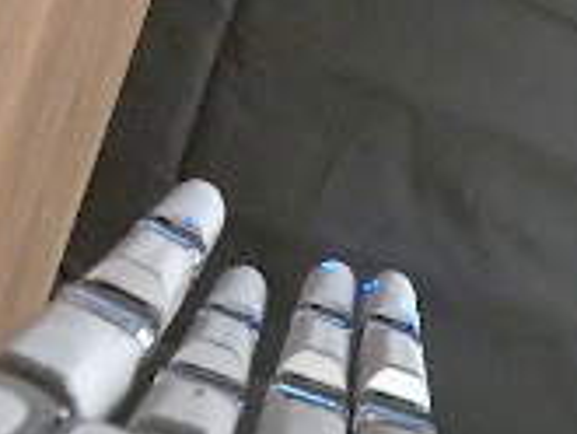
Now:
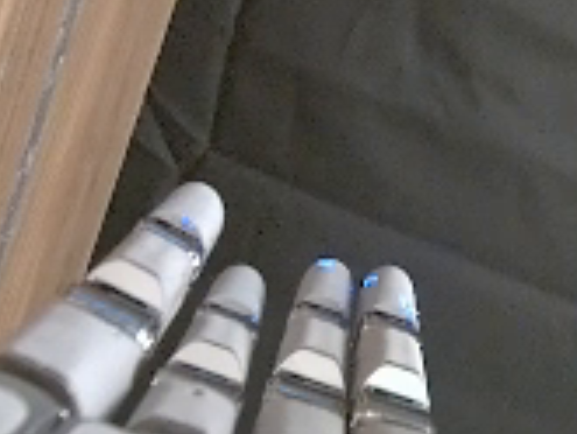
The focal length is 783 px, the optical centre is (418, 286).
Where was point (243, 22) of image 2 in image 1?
[188, 172]
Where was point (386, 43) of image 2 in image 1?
[371, 189]
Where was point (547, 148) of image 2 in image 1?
[576, 306]
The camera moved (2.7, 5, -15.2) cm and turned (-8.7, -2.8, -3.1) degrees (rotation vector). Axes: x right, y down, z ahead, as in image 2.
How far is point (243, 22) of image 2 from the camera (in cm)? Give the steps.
In image 1: (188, 172)
Lens distortion: small, but non-square pixels can throw off triangulation
Depth ≈ 65.9 cm
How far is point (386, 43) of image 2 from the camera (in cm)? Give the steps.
In image 1: (371, 189)
Lens distortion: small, but non-square pixels can throw off triangulation
Depth ≈ 67.5 cm
